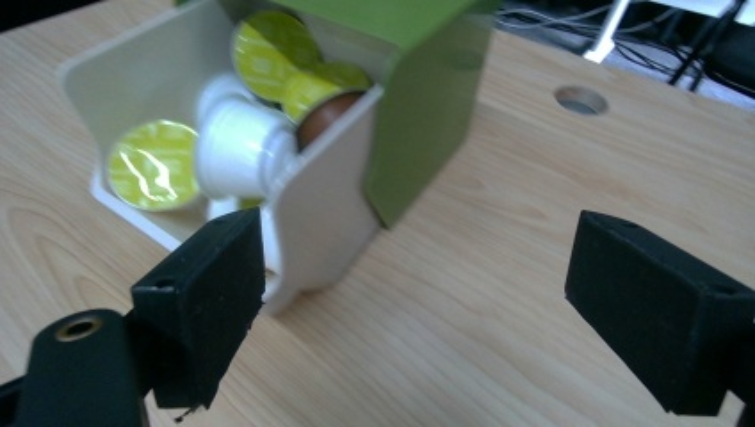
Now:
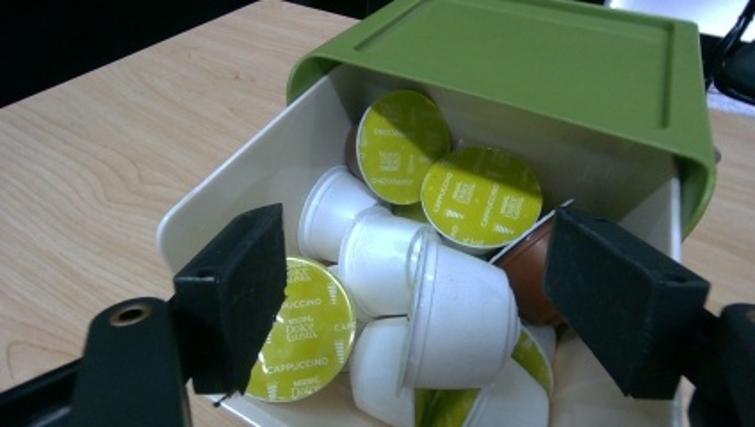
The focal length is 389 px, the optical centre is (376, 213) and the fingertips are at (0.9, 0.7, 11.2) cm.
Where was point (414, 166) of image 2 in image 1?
[283, 72]
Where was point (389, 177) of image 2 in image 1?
[260, 77]
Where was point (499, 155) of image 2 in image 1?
[350, 69]
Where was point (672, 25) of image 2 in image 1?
out of view
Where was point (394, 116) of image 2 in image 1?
[266, 31]
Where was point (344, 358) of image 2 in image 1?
[197, 189]
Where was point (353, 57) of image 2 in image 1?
out of view
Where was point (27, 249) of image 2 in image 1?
[15, 132]
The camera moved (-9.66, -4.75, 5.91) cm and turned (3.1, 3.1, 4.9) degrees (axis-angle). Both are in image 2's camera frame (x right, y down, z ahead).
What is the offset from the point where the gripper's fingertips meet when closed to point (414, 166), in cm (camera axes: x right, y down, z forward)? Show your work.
Same point in image 1: (283, 72)
Lens distortion: small
Without the rotation = (283, 72) rotated by (-3.1, -3.1, -4.9) degrees = (251, 103)
Parallax in x = 251 - 414 = -163 px
Pixels from centre = 251 - 376 = -125 px
Depth = (focal length · move right - pixels from centre · move ahead) / parallax = (389 · (-9.66) - (-125) · 5.91) / (-163) = (-3757.74 - (-738.75)) / (-163) = -3018.99 / (-163) = 18.5 cm
Right of the camera = (x - centre x) · depth / focal length = (414 - 376) · 18.5 / 389 = 1.8 cm
Down from the camera = (y - centre y) · depth / focal length = (166 - 213) · 18.5 / 389 = -2.2 cm
Offset = (right, down, depth) - fingertips = (1.8, -2.2, 18.5) - (0.9, 0.7, 11.2) = (0.9, -2.9, 7.3) cm
Would closing now pinch that exact spot? no
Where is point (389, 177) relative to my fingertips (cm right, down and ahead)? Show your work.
Same point in image 1: (260, 77)
Lens distortion: small
Without the rotation = (260, 77) rotated by (-3.1, -3.1, -4.9) degrees = (228, 109)
Parallax in x = 228 - 389 = -161 px
Pixels from centre = 228 - 376 = -148 px
Depth = (focal length · move right - pixels from centre · move ahead) / parallax = (389 · (-9.66) - (-148) · 5.91) / (-161) = (-3757.74 - (-874.68)) / (-161) = -2883.06 / (-161) = 17.9 cm
Right of the camera = (x - centre x) · depth / focal length = (389 - 376) · 17.9 / 389 = 0.6 cm
Down from the camera = (y - centre y) · depth / focal length = (177 - 213) · 17.9 / 389 = -1.7 cm
Offset = (right, down, depth) - fingertips = (0.6, -1.7, 17.9) - (0.9, 0.7, 11.2) = (-0.3, -2.4, 6.7) cm
Would closing now pinch that exact spot? no
